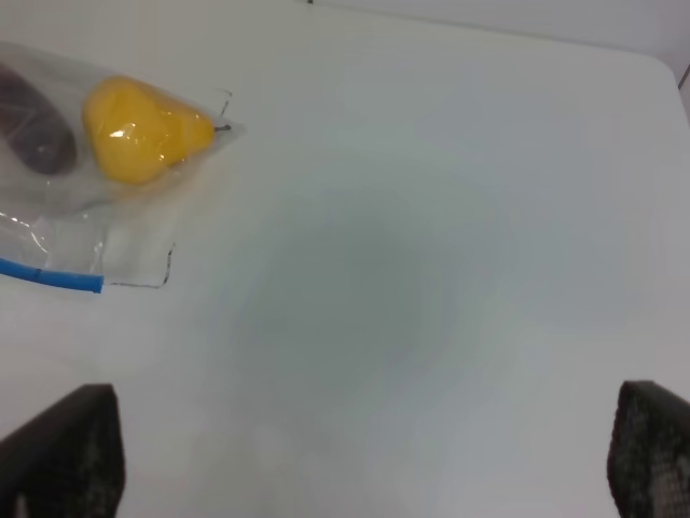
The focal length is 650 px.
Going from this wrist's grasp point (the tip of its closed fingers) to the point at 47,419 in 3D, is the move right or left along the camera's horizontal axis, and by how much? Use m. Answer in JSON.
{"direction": "left", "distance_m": 0.050}

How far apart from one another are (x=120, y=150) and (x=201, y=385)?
197mm

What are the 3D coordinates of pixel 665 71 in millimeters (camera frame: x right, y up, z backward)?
(328, 194, -665)

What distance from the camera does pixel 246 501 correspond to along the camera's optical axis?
13.83 inches

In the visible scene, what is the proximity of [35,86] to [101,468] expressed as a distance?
0.54 metres

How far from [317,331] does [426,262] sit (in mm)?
102

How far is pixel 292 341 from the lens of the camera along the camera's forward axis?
0.42 metres

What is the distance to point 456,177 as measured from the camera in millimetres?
537

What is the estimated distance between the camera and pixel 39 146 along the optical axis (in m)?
0.52

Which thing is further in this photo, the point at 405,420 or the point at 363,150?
the point at 363,150

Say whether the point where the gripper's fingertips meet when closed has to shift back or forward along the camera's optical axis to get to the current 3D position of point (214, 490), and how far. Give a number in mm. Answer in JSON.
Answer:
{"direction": "forward", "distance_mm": 234}

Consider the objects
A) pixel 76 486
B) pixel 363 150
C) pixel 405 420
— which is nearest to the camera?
pixel 76 486

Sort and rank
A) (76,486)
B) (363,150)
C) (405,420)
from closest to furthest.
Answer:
(76,486) → (405,420) → (363,150)

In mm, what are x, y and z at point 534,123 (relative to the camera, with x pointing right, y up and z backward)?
(174, 127, -593)

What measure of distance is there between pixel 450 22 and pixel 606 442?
0.48 m

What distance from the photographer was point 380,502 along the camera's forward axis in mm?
356

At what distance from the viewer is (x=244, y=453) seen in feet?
1.21

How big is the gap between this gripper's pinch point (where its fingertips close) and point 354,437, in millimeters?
270

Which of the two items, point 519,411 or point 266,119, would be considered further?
point 266,119

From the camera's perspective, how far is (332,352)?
41.7 cm

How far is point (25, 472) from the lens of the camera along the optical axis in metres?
0.09

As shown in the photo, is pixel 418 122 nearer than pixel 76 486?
No

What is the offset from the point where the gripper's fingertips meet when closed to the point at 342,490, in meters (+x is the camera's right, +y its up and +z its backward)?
(-0.005, -0.094, -0.239)

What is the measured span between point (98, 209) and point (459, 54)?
386 mm

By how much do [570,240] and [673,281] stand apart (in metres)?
0.08

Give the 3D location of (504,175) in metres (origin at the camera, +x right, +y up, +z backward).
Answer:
(0.135, 0.073, -0.543)

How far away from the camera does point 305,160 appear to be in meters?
0.54
